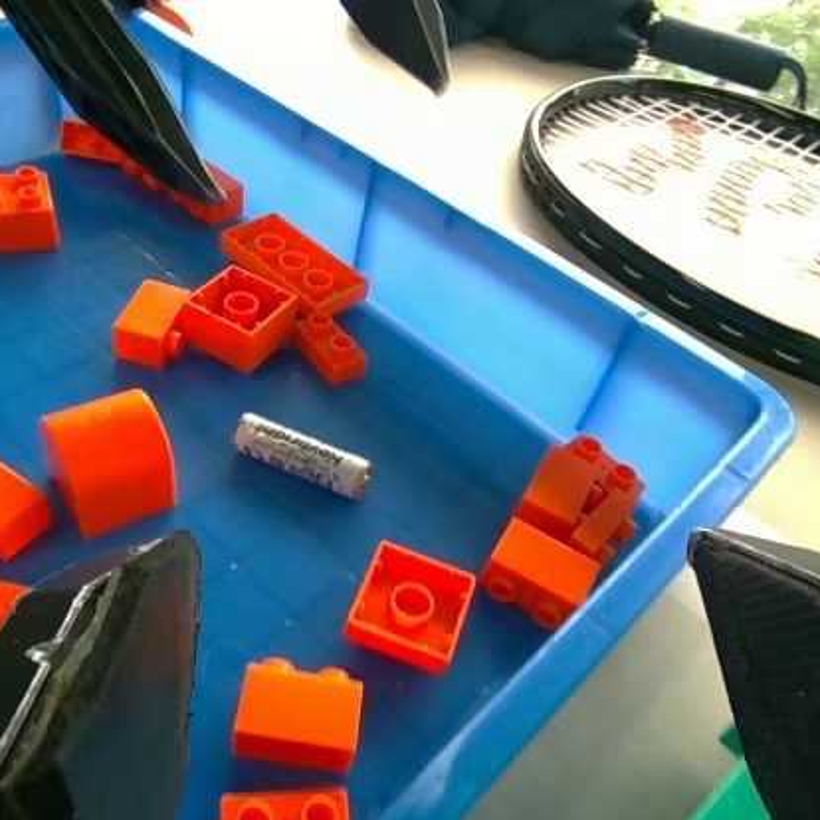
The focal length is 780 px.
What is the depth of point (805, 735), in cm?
7.6
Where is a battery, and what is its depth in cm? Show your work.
Location: (302, 454)
Edges: (236, 430), (367, 483)
Apparent span = sqrt((367 - 236)**2 + (483 - 430)**2) = 141 px
True span ~ 4.6 cm
Distance from the camera = focal length * true span / apparent span = 780 * 4.6 / 141 = 25.4 cm
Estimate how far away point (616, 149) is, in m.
0.450
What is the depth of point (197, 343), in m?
0.286
